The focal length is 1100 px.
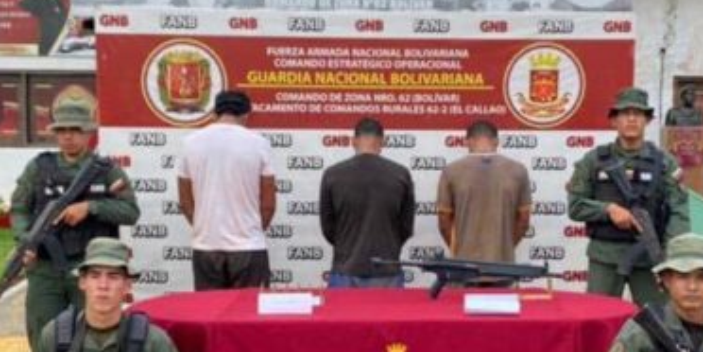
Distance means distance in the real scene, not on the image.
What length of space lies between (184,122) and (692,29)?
41.6 feet

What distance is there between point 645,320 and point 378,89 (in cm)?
371

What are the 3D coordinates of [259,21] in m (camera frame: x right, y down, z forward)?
(-0.65, -1.10, 7.94)

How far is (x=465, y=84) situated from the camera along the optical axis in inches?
313

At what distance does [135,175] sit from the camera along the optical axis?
25.7 ft

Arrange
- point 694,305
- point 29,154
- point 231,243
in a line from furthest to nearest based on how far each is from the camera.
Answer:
1. point 29,154
2. point 231,243
3. point 694,305

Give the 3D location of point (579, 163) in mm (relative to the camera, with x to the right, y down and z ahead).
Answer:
(1421, -76, 6856)

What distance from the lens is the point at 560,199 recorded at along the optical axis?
7.95 m

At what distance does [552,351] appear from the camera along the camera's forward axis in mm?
5147

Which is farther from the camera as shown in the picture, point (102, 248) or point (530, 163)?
point (530, 163)

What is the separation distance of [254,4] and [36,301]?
3.25 meters

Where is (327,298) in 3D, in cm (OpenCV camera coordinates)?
(-13, 65, 590)

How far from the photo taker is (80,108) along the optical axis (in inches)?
255

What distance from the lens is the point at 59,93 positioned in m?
18.3

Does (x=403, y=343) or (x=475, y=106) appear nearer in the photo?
(x=403, y=343)

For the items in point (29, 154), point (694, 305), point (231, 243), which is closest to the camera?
point (694, 305)

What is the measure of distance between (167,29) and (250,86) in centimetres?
70

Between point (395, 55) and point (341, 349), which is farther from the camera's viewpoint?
point (395, 55)

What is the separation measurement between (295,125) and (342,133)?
34 cm

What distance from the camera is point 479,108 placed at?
7.97 m

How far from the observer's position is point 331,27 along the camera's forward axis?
26.0ft

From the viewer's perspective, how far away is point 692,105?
1841 centimetres

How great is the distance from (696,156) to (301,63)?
11498mm
